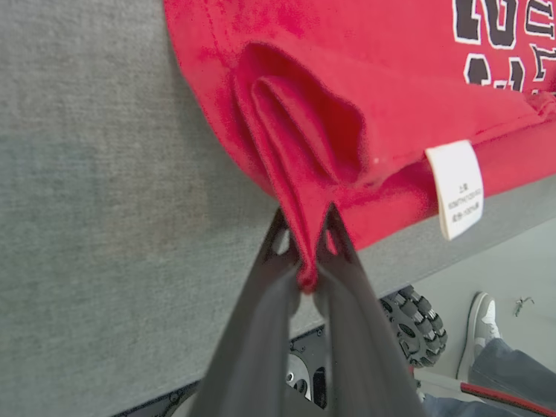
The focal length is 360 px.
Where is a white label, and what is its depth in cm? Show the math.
Pixel: (454, 190)
Endpoints: (449, 143), (466, 230)
Apparent span = √((466 − 449)² + (230 − 143)²) = 89 px
Actual span ≈ 3.0 cm
Distance = focal length × actual span / apparent span = 360 × 3.0 / 89 = 12.1 cm
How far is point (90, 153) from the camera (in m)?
0.095
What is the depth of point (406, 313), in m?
0.519
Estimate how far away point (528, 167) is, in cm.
20.2
